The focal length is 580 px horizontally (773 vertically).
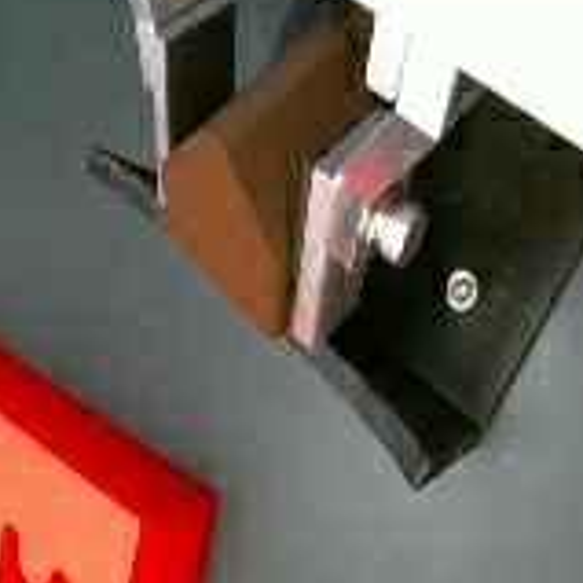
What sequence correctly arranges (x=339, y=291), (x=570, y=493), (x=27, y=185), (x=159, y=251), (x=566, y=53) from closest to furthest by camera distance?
(x=566, y=53)
(x=339, y=291)
(x=570, y=493)
(x=159, y=251)
(x=27, y=185)

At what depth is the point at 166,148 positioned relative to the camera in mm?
147

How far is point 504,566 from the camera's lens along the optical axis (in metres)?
0.186

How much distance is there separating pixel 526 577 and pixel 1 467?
0.198 meters

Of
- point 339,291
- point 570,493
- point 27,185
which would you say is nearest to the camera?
point 339,291

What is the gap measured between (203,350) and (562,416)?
13.3 cm

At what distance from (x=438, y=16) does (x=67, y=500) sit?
18.4 centimetres

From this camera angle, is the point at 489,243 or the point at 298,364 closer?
the point at 489,243

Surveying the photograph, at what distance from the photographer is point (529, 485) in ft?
0.608

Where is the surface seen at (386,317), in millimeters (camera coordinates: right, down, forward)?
(32, 7, 200)

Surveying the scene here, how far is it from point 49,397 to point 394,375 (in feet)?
0.569

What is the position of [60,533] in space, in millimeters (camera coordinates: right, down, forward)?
(-88, 69, 206)

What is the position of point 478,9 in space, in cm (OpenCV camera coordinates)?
(2.2, -2.5, 7.5)

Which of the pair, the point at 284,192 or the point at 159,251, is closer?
the point at 284,192

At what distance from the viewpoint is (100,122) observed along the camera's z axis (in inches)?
10.84

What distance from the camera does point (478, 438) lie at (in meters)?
0.180

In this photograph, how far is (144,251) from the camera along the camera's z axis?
0.849 feet

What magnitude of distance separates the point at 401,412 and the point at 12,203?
24.7 cm

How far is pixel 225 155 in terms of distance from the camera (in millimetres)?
125

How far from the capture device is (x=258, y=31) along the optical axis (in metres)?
0.239

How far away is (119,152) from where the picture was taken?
0.883ft

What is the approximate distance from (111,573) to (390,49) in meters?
0.158

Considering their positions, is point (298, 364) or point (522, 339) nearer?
point (522, 339)
